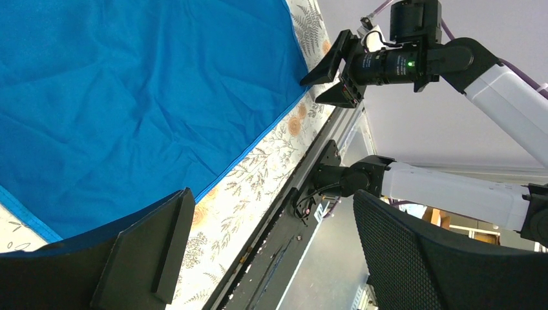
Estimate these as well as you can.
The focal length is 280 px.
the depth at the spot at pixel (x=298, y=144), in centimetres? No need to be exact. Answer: Close to 55 centimetres.
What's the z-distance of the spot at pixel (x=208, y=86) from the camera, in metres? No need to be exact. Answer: That's 0.37 metres.
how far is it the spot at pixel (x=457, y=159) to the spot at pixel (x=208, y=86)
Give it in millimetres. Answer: Best guess: 723 millimetres.
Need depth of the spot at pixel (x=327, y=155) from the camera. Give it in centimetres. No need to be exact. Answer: Roughly 62 centimetres.
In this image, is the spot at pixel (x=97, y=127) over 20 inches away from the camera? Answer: No
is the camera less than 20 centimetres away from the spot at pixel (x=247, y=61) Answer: No
